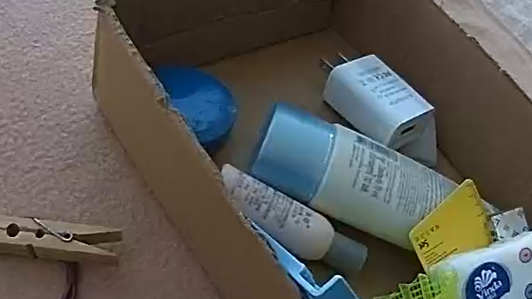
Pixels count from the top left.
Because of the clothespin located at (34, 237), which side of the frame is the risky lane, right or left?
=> Left.
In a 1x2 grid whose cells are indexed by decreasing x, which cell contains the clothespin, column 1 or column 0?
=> Column 1.
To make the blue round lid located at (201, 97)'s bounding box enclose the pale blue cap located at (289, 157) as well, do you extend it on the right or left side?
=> Right.
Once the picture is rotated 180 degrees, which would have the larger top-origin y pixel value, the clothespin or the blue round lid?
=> The blue round lid.
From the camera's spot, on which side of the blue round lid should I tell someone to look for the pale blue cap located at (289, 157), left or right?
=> Right.
